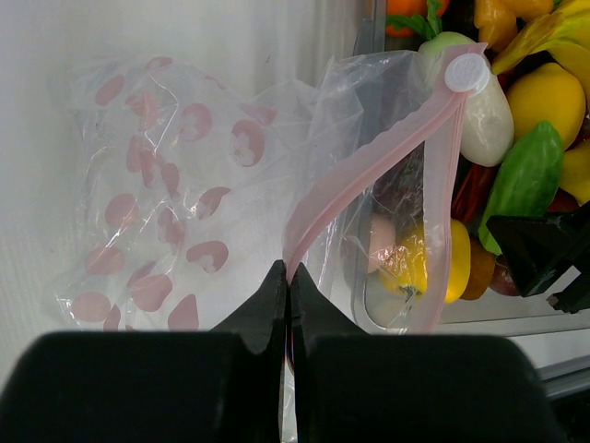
Give me the range from the camera to the pinkish-red zipper located at (x=378, y=162). Tell me briefly.
Answer:
Looks like 141 millimetres.
Estimate depth: the zip-top bag located at (x=184, y=185). Tell me briefly.
Answer:
About 327 millimetres.
whats closer to the camera pixel (x=526, y=216) or pixel (x=241, y=327)
Tell me briefly.
Answer:
That's pixel (x=241, y=327).
Measure how far the zip-top bag located at (x=184, y=185) and the pinkish-red zipper located at (x=378, y=162) are from each other. Tell me briefly.
Answer:
It comes to 230 millimetres.
what depth is pixel (x=518, y=209) at
Tell me briefly.
Answer:
Its depth is about 314 millimetres.
Need depth of pixel (x=233, y=174) from the camera. Tell me briefly.
Answer:
I'd say 339 millimetres.
What is the distance between the camera and pixel (x=436, y=19)? Tell me briefly.
Answer:
I'd estimate 295 millimetres.
I'd like to know the distance between pixel (x=574, y=179) and pixel (x=233, y=174). Tell me briefly.
Answer:
It's about 315 millimetres.
